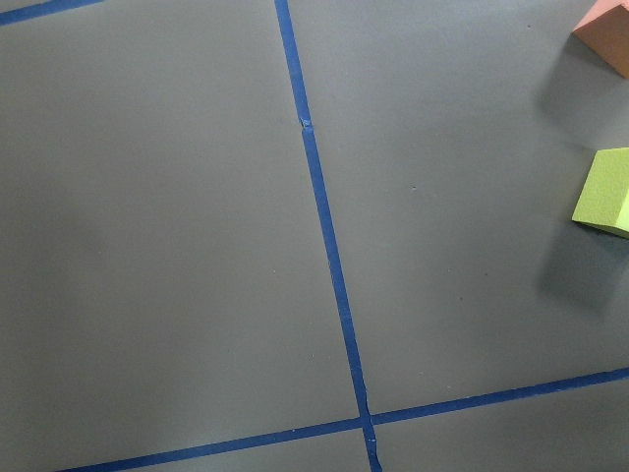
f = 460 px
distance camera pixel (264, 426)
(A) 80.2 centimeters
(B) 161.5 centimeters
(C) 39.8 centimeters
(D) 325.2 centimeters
(C)
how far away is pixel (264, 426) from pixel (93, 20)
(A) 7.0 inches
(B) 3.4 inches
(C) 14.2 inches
(C)
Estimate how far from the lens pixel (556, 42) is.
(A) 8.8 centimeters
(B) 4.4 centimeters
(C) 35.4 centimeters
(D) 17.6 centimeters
(C)
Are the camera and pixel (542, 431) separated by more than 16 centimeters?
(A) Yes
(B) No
(A)
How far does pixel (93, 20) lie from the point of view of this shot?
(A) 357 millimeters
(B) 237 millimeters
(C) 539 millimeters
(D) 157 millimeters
(A)
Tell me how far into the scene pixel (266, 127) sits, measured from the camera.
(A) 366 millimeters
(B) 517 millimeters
(A)
